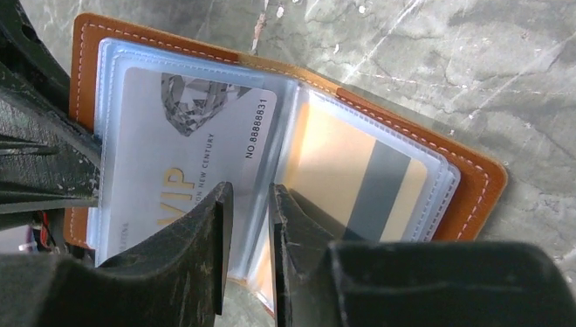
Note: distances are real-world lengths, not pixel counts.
Q1. Based on this photo, what's the distance between the spot at (28, 28) and the spot at (30, 268)?
A1. ~160mm

Q2. What is the depth value of the spot at (43, 219)?
A2. About 348mm.

Q3. What distance is the spot at (78, 38) from the camera at?
A3. It's about 126mm away.

Q4. How far does the camera sit from the spot at (30, 268)?
A4. I'd estimate 32mm.

Q5. Now find how far the spot at (78, 38) is from the spot at (43, 219).
A5. It comes to 290mm.

Q6. Which object has the greater depth, the spot at (28, 28) or the spot at (346, 298)?
A6. My answer is the spot at (28, 28).

Q7. how far is the spot at (346, 298) from the spot at (151, 145) in real life
A7. Around 119mm, point to point.

